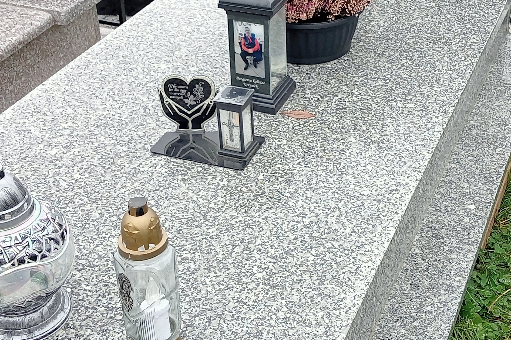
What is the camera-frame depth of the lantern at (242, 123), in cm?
207.4
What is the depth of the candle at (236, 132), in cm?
207.4
